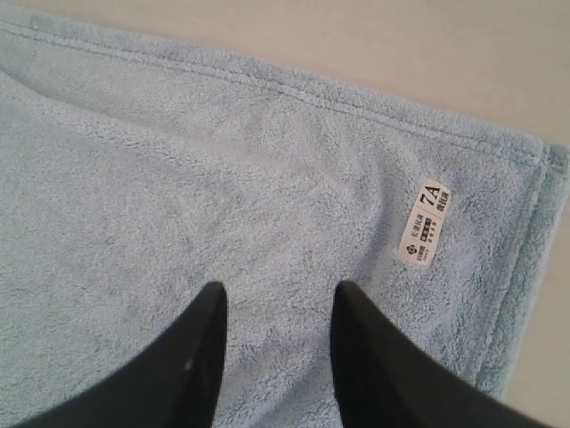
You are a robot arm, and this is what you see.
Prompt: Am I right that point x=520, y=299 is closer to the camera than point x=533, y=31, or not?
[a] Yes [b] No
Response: [a] Yes

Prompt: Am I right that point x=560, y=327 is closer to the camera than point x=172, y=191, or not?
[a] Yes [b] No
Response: [a] Yes

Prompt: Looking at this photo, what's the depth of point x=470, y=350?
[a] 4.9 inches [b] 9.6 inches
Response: [b] 9.6 inches

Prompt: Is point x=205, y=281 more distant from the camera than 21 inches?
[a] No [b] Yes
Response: [a] No

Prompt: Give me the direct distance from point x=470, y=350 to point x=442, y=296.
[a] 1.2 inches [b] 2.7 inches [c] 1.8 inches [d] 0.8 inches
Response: [a] 1.2 inches

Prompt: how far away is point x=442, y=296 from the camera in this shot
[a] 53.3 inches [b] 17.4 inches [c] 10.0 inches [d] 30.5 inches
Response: [c] 10.0 inches

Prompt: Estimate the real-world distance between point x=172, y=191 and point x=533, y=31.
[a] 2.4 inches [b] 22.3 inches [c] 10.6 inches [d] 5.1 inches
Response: [c] 10.6 inches

